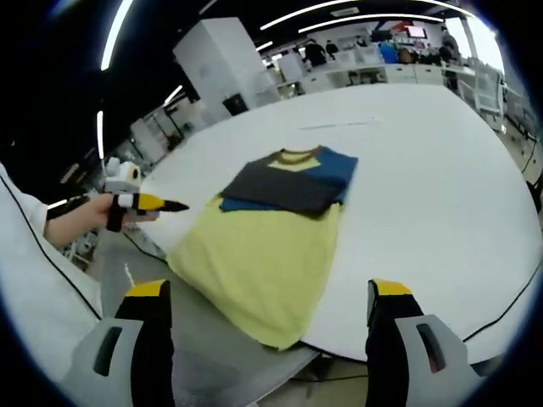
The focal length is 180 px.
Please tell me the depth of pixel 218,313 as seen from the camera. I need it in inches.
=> The camera is 9.6 inches from pixel 218,313.
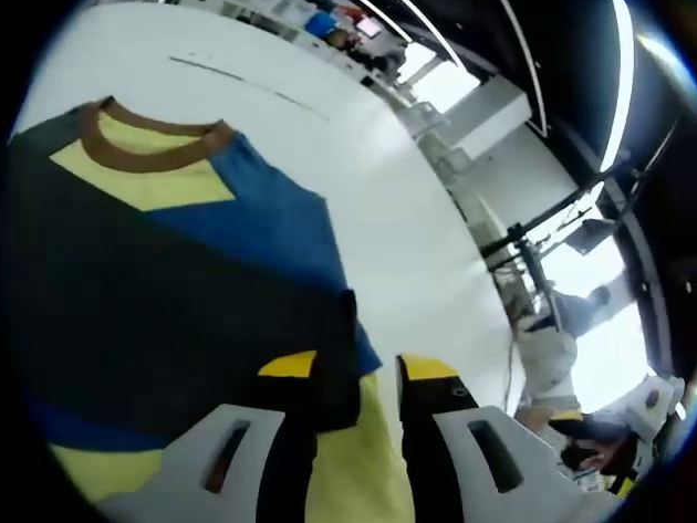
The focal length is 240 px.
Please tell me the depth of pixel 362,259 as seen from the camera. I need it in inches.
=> The camera is 8.1 inches from pixel 362,259.
